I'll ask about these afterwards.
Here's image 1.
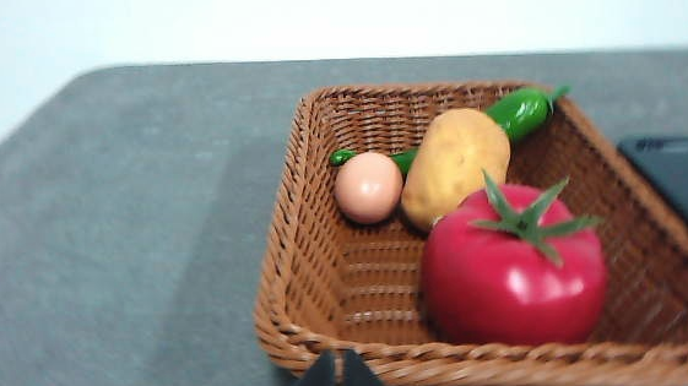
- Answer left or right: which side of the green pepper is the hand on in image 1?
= left
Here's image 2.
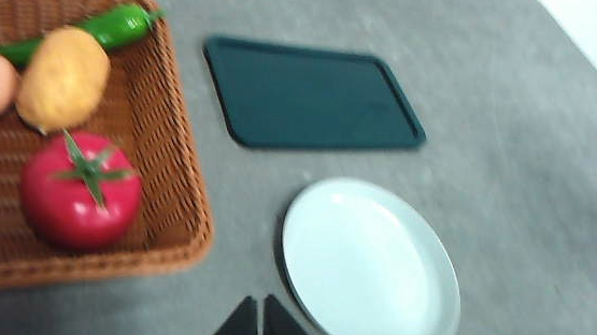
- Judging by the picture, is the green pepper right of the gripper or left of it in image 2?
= left
